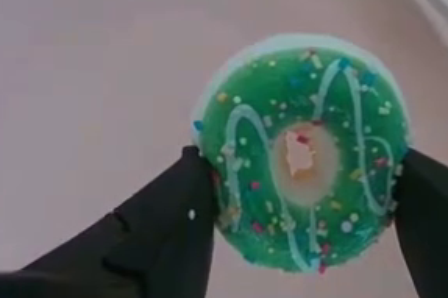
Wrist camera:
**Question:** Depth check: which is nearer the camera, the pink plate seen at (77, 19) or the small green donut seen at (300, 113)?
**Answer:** the small green donut

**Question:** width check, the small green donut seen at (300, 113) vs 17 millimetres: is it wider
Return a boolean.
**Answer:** true

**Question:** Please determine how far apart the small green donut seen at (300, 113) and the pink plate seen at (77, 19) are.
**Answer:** around 9.4 centimetres

